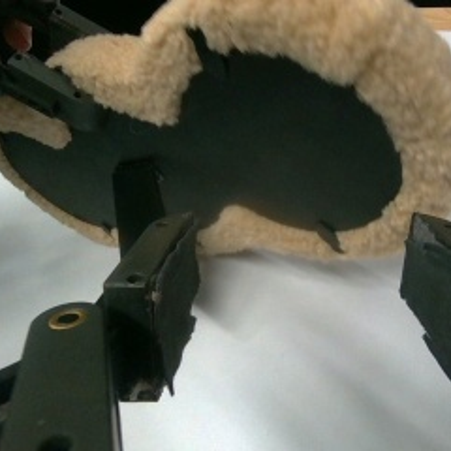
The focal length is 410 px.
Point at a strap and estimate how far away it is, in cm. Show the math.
Position in the image: (138, 202)
Endpoints: (114, 210), (163, 202)
Span in pixels = sqrt((163 - 114)^2 + (210 - 202)^2) = 50 px
Real span: about 2.6 cm
Distance = focal length * real span / span in pixels = 410 * 2.6 / 50 = 21.3 cm
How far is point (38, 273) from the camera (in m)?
0.32
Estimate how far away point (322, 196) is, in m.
0.18
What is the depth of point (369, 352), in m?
0.19
